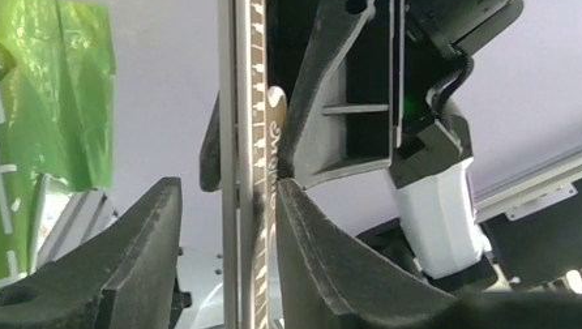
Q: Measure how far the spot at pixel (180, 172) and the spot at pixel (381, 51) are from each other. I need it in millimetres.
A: ~601 mm
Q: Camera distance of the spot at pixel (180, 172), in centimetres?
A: ~79.4 cm
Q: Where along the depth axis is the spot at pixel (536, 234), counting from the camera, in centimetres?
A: ~93.3 cm
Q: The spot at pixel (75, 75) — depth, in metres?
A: ~0.312 m
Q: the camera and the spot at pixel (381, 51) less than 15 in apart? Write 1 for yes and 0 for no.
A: 1
